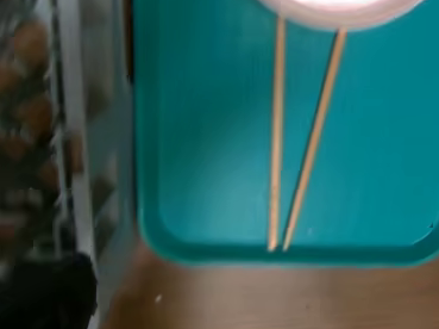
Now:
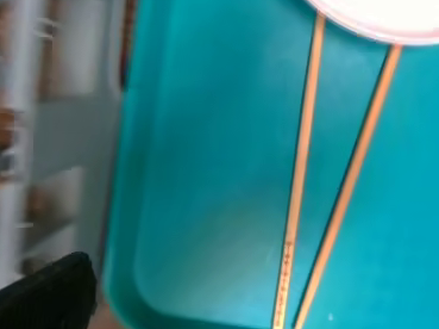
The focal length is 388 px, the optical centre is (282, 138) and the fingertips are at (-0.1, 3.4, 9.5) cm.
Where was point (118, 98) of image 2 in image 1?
[129, 92]
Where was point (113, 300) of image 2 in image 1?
[147, 236]
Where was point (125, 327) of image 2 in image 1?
[159, 253]
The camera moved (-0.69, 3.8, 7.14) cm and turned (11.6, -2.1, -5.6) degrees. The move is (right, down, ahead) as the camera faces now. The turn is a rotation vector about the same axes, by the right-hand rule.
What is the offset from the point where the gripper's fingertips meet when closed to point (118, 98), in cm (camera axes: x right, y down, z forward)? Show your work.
Same point in image 1: (129, 92)
Lens distortion: small
With the camera's turn undone = (129, 92) rotated by (-11.6, 2.1, 5.6) degrees = (148, 157)
Disparity in y = 157 - 98 = 59 px
Pixels from centre = 157 - 138 = 19 px
Depth = (focal length * move down - pixels from centre * move ahead) / disparity = (388 * 3.8 - 19 * 7.14) / 59 = (1474.4 - 135.66) / 59 = 1338.74 / 59 = 22.7 cm
Right of the camera = (x - centre x) * depth / focal length = (118 - 282) * 22.7 / 388 = -9.6 cm
Down from the camera = (y - centre y) * depth / focal length = (98 - 138) * 22.7 / 388 = -2.3 cm
Offset = (right, down, depth) - fingertips = (-9.6, -2.3, 22.7) - (-0.1, 3.4, 9.5) = (-9.5, -5.7, 13.2) cm
If I closed now, would that point be between the fingertips? no
